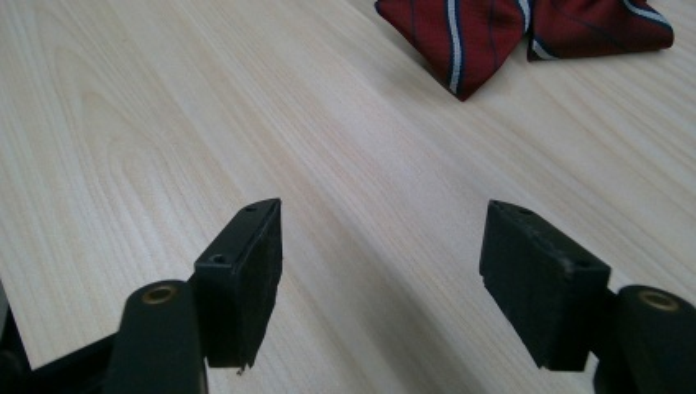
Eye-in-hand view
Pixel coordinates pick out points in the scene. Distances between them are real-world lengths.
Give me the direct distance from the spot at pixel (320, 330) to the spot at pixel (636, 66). roughly 0.20m
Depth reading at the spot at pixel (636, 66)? roughly 0.18m
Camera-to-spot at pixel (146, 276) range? roughly 0.15m
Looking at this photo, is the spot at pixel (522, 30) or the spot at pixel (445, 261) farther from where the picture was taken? the spot at pixel (522, 30)
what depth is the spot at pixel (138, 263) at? roughly 0.15m
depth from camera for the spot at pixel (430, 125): roughly 0.17m
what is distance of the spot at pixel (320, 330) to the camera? roughly 0.14m
